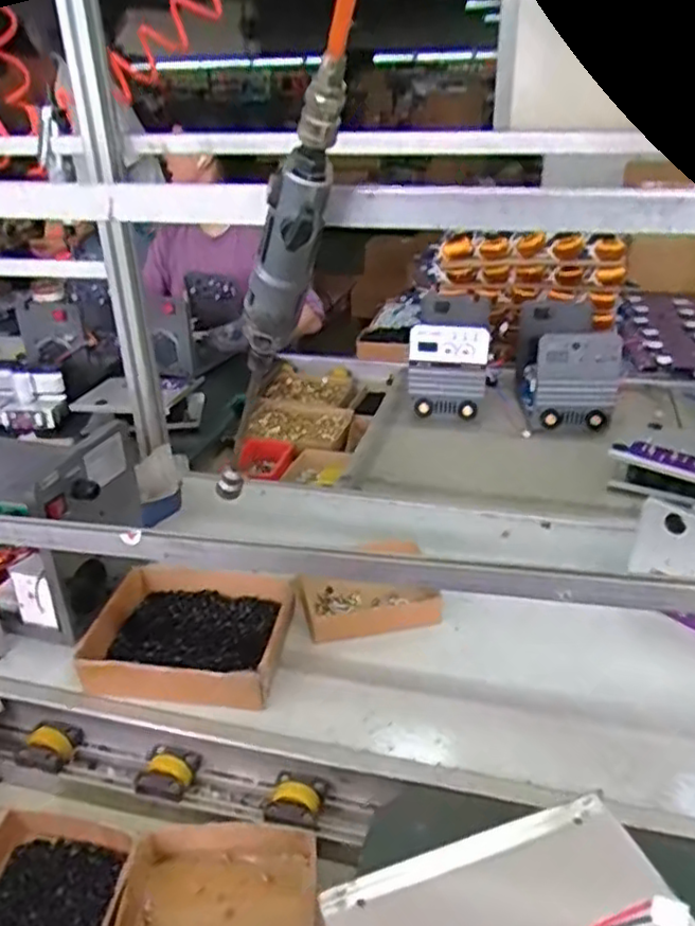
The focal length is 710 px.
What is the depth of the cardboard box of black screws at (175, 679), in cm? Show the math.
Opposite edges: (83, 635), (282, 653)
Actual span parallel to the image plane ≈ 24.7 cm
Apparent span = √((282 − 83)² + (653 − 635)²) = 200 px
Depth = focal length × actual span / apparent span = 710 × 24.7 / 200 = 87.7 cm
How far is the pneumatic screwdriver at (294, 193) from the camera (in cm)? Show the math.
Opposite edges: (327, 56), (262, 365)
Actual span parallel to the image plane ≈ 21.2 cm
Apparent span = √((327 − 262)² + (365 − 56)²) = 316 px
Depth = focal length × actual span / apparent span = 710 × 21.2 / 316 = 47.6 cm
